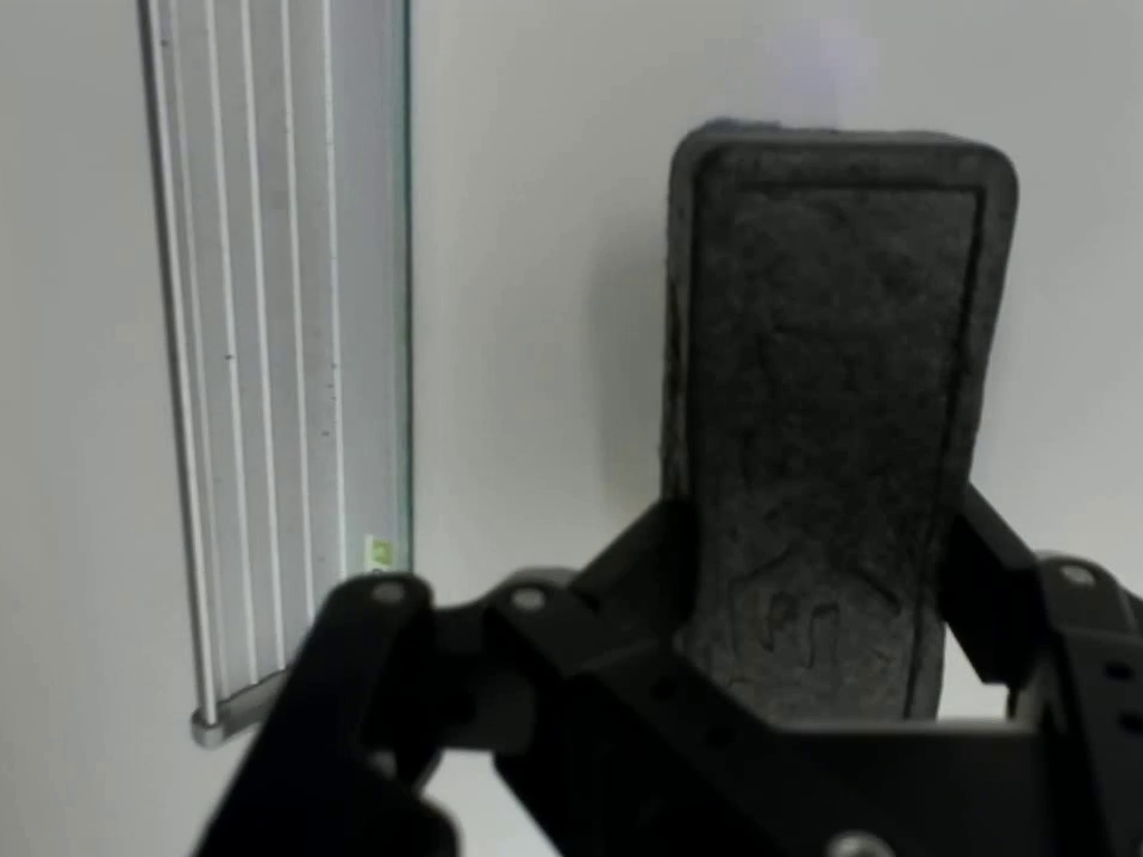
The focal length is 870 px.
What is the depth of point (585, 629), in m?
0.11
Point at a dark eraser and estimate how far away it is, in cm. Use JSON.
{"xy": [838, 227], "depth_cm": 13.3}
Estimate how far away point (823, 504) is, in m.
0.15
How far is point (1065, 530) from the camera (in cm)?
24.3
